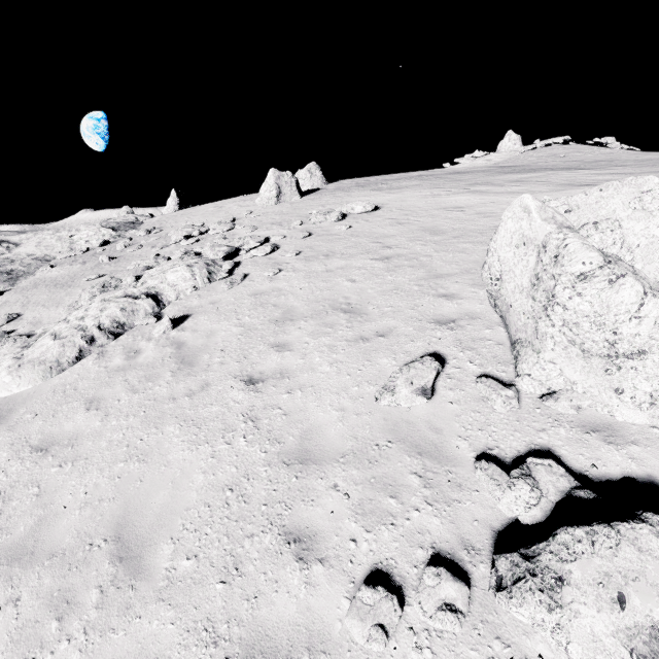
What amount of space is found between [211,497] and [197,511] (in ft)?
0.78

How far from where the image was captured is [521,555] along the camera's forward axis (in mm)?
3238

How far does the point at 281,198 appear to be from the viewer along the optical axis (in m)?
23.7

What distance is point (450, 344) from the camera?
6.50 m

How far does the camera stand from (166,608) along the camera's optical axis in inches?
148

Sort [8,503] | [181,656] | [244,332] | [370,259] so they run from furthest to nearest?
1. [370,259]
2. [244,332]
3. [8,503]
4. [181,656]

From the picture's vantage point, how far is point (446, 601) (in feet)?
10.7

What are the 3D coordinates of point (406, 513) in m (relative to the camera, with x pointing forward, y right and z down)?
(4.09, 0.95, 2.28)

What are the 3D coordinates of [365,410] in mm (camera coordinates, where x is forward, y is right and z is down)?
(5559, 599, 1364)

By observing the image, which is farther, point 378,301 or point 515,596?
point 378,301

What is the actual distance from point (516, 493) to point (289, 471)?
296 cm

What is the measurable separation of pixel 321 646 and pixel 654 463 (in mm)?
4348

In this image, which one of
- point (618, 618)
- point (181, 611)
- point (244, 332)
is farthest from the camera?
point (244, 332)

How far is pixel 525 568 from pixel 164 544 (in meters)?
4.27

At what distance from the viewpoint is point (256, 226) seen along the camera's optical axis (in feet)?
60.5

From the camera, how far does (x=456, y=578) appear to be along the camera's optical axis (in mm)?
3389

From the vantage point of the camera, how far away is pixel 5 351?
9.73 meters

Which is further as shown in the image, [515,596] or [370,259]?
[370,259]

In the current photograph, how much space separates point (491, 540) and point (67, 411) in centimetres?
823

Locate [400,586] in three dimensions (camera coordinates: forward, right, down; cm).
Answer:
(351, 75, 273)

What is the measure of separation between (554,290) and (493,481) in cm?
273

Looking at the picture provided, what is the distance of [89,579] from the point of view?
4184 millimetres

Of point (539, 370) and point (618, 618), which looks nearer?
point (618, 618)
